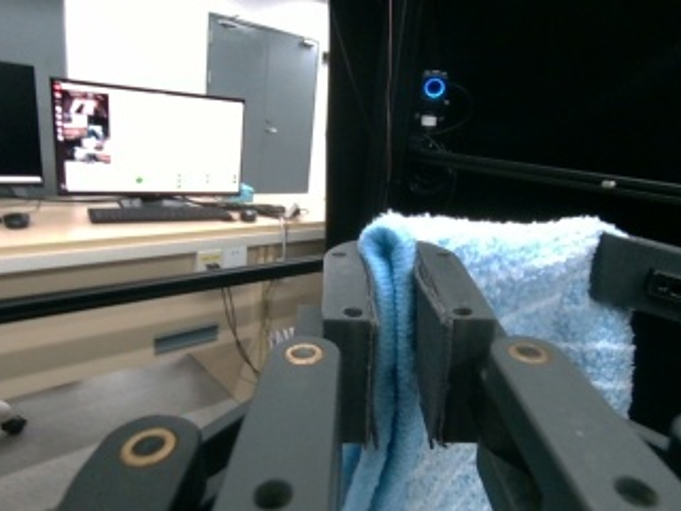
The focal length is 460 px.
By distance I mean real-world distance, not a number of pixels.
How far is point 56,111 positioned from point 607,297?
1.611 metres

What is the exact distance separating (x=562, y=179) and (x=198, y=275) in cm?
87.1

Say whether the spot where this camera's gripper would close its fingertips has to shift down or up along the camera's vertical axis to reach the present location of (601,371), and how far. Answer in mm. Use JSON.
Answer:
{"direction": "down", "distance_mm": 36}

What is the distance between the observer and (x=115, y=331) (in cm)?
133.7

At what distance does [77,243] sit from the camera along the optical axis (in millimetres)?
1192

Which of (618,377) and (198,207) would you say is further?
(198,207)

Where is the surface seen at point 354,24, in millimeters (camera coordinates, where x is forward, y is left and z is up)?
(1191, -36, 597)

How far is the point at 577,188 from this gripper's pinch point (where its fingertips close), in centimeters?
107.6

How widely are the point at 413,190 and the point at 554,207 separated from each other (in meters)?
0.424

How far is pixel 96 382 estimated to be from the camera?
1842 mm

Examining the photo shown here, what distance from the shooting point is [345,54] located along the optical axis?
1.206 meters

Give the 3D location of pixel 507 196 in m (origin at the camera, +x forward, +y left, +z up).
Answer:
(1.235, -0.447, 0.156)

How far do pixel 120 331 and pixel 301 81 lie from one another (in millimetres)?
4209

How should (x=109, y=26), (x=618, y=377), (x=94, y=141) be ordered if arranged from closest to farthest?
(x=618, y=377) < (x=94, y=141) < (x=109, y=26)

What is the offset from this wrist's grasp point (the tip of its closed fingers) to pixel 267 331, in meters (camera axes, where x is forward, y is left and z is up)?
(1.569, 0.276, -0.267)

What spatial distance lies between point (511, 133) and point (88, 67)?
127.47 inches

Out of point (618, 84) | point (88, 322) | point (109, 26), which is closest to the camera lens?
point (618, 84)

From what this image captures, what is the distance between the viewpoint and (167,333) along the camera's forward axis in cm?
144.1

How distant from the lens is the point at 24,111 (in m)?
1.366

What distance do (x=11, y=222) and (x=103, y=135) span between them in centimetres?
40.3

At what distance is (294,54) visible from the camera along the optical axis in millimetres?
4862

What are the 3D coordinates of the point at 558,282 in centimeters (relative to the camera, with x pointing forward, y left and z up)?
(16.7, -7.9, -1.0)

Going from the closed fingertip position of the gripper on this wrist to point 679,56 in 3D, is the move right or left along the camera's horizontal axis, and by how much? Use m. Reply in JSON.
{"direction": "right", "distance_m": 0.666}

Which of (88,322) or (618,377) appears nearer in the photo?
(618,377)

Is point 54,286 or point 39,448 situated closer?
point 54,286

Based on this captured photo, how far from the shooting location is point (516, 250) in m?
0.146

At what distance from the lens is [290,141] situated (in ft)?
16.781
